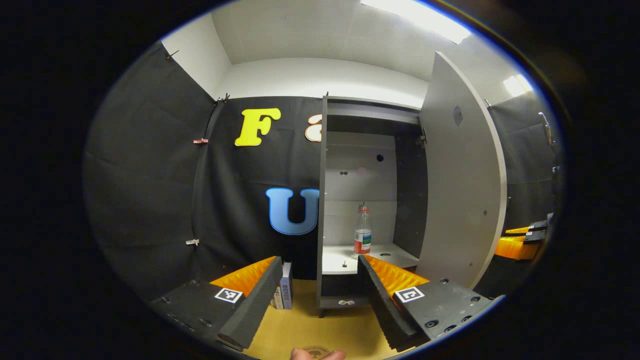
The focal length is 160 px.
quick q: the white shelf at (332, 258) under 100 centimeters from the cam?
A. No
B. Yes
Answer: B. Yes
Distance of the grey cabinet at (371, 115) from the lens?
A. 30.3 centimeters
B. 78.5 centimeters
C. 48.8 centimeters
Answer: C. 48.8 centimeters
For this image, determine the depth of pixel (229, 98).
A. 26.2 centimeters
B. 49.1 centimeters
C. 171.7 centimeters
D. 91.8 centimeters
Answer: D. 91.8 centimeters
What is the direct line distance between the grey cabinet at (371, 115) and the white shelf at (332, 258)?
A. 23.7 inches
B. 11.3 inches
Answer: A. 23.7 inches
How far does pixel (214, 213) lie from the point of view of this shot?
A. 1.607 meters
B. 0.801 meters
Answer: B. 0.801 meters
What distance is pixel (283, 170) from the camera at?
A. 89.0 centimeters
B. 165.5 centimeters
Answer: A. 89.0 centimeters
